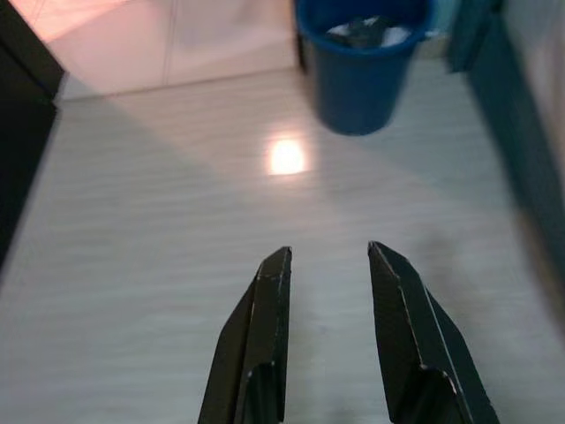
From the viewpoint of this photo, the point at column 465, row 37 is 35 inches away.
Of the point at column 470, row 51 and the point at column 55, row 347, the lower depth value goes to the point at column 55, row 347.
The point at column 282, row 218 appears at a camera distance of 32 inches.
The vector from the point at column 466, row 41 to the point at column 470, row 51 has a length of 1 inch.
